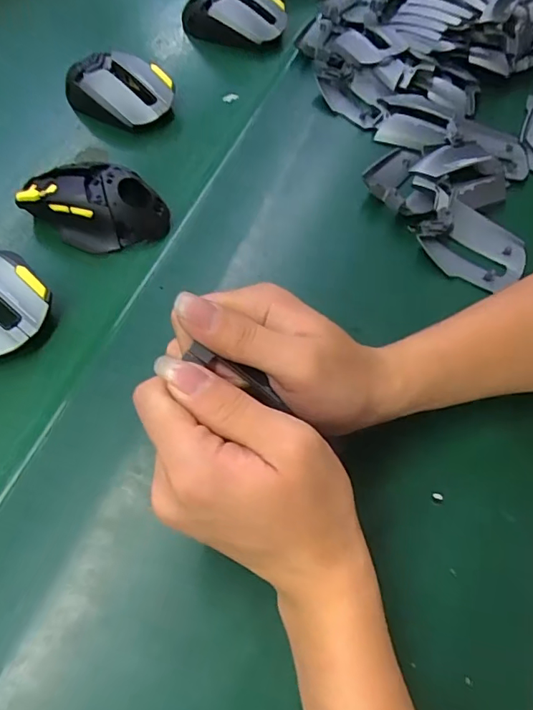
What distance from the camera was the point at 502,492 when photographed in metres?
0.307

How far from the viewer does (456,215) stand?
0.404m

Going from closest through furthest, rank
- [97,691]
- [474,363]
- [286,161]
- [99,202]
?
[97,691], [474,363], [99,202], [286,161]

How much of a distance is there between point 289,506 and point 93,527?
0.458ft

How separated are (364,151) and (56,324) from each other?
299 mm

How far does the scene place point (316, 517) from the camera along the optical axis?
205 mm

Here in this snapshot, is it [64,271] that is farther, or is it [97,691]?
[64,271]

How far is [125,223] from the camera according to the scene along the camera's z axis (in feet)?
1.280

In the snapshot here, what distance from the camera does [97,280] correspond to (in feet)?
1.245

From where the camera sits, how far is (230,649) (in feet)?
0.851

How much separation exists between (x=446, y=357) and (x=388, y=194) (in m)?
0.183

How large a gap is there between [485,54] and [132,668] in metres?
0.580

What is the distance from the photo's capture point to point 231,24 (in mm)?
525

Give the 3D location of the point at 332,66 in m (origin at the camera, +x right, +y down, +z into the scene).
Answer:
(0.062, -0.273, 0.489)

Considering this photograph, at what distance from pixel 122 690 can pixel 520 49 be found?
2.038 feet

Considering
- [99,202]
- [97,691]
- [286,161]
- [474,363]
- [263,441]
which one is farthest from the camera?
[286,161]

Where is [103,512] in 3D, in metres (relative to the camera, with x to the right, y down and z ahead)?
(-0.092, 0.088, 0.290)

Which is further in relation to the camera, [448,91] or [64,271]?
[448,91]

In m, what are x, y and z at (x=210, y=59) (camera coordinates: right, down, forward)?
(-0.060, -0.315, 0.551)

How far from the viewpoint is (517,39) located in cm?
51.2

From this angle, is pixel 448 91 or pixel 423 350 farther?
pixel 448 91

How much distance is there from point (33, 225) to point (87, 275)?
0.250 feet

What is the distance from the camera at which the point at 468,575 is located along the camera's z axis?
284mm
